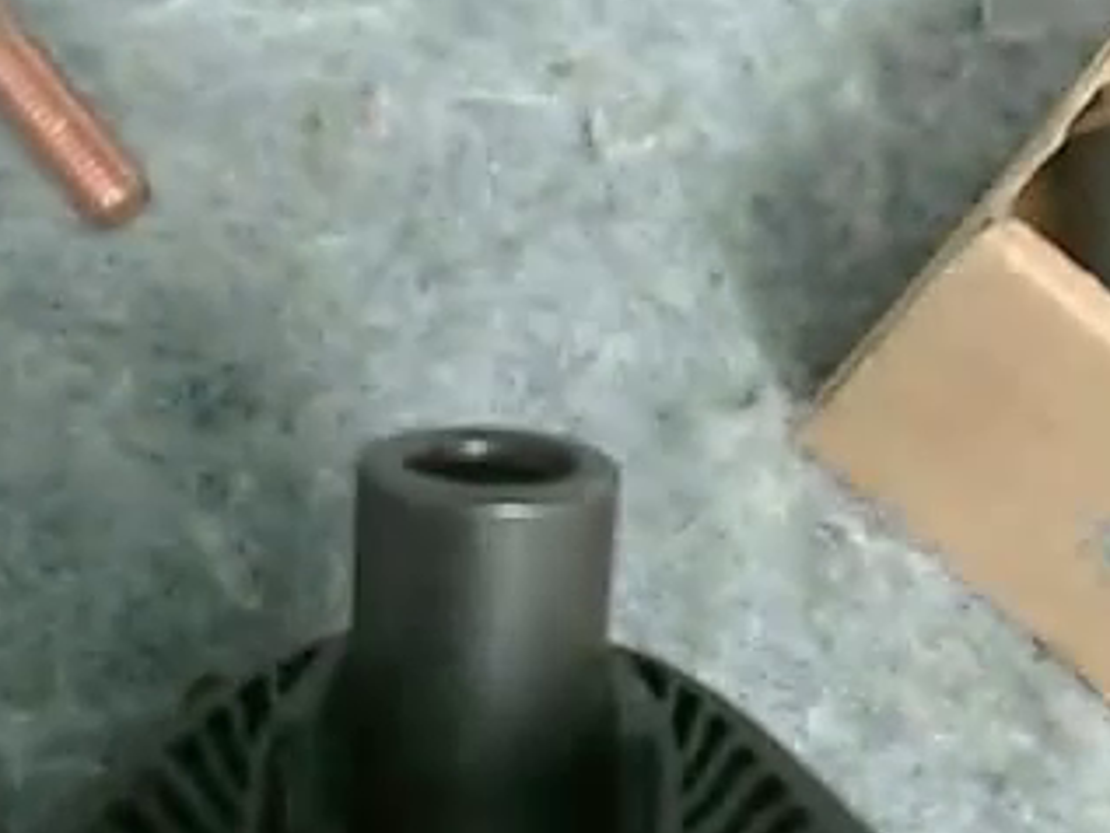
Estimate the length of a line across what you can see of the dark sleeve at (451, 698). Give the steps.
Physical size ≈ 2.3 cm
Edge pixels: (323, 698), (621, 698)
Size in the image = 621 − 323 = 298 px
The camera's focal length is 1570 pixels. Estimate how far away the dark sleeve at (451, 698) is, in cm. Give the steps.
Depth = focal length × physical size ÷ size in the image = 1570 × 2.3 ÷ 298 = 12.1 cm
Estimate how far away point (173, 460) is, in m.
0.177
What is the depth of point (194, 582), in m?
0.171
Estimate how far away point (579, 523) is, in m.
0.113
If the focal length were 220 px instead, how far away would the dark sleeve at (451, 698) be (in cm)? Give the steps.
Depth = focal length × physical size ÷ size in the image = 220 × 2.3 ÷ 298 = 1.7 cm
